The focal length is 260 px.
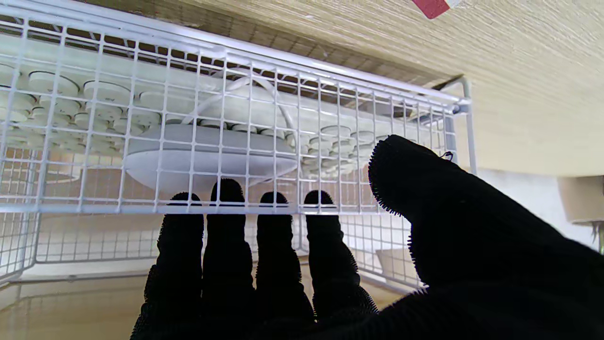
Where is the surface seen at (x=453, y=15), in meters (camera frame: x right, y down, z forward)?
(0.086, -0.083, 0.136)

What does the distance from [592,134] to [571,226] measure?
1.541 feet

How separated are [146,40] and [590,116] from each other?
42.4cm

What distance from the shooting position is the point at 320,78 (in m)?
0.143

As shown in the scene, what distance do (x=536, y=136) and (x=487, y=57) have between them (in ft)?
0.917

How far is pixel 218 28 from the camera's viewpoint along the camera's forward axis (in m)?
0.148

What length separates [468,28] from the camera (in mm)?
145

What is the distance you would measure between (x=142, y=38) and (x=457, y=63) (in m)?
0.196

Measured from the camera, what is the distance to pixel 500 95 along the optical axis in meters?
0.231

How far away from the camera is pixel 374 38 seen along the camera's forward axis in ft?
0.513

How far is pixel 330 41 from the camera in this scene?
0.524 feet

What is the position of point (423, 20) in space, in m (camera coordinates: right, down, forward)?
(0.071, -0.083, 0.140)

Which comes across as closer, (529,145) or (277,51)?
(277,51)

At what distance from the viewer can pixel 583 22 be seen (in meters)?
0.137

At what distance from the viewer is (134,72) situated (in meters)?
0.114

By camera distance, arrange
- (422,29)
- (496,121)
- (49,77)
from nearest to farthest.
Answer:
(49,77) < (422,29) < (496,121)

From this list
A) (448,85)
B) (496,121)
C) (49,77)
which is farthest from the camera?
(496,121)

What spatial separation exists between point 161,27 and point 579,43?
0.238 metres

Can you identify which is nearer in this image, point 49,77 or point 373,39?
point 49,77

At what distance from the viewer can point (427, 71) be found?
0.193m

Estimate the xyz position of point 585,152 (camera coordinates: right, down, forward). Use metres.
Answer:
(0.516, -0.034, 0.445)

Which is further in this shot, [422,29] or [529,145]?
[529,145]

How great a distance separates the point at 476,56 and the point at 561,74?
8.2cm
